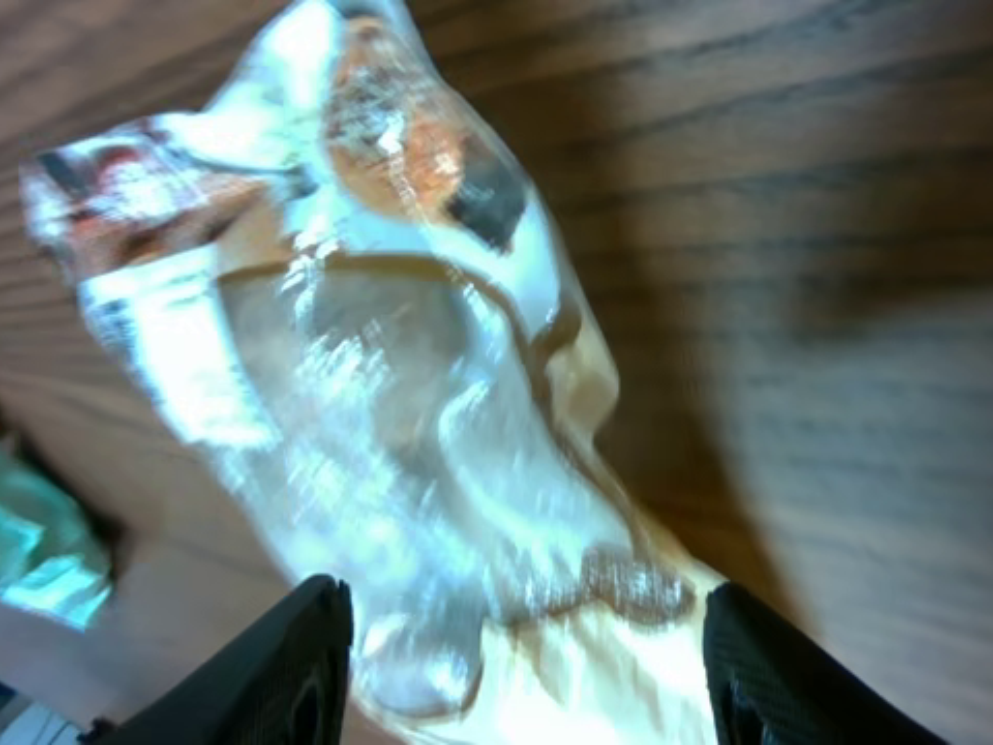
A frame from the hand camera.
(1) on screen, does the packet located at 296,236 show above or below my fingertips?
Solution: In the photo, the packet located at 296,236 is above the fingertips.
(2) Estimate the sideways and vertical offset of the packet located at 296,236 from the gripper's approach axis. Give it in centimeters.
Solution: Move 4 centimeters left and 5 centimeters up.
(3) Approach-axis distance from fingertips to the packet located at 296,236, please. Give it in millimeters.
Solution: Around 38 millimeters forward.
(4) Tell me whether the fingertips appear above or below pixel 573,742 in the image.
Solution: The fingertips appear above pixel 573,742 in the image.
